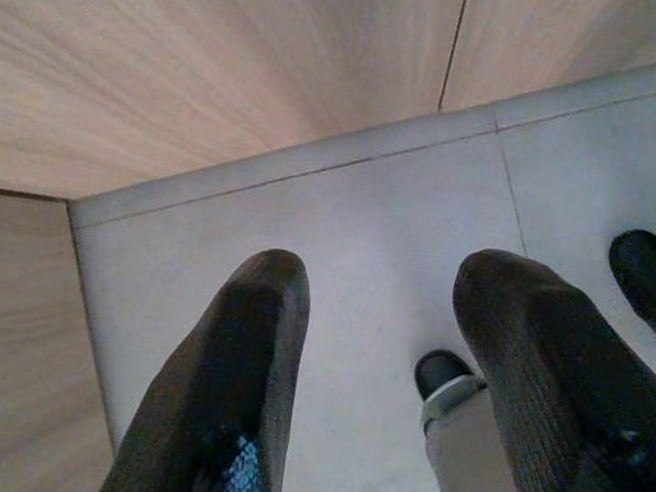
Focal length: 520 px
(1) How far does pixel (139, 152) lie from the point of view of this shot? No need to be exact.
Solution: 0.49 m
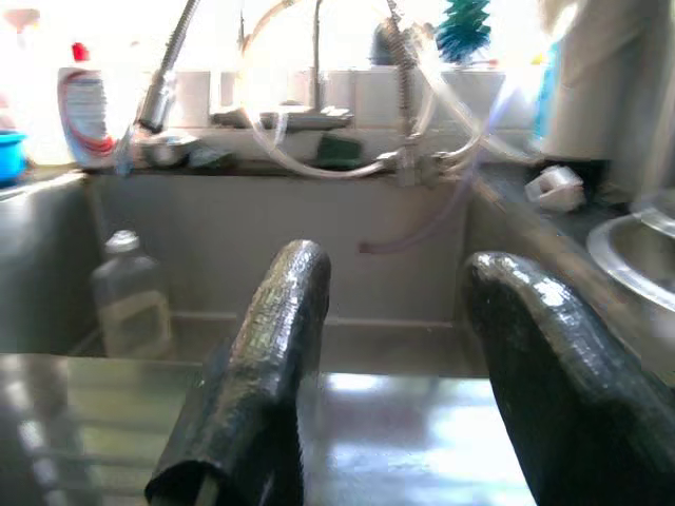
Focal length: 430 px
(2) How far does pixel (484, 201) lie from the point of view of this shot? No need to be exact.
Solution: 0.42 m
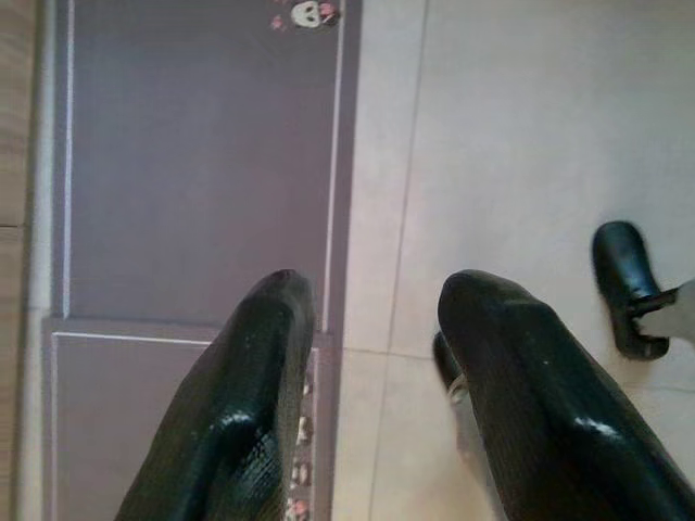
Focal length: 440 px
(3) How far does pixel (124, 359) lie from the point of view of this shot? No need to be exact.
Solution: 0.63 m
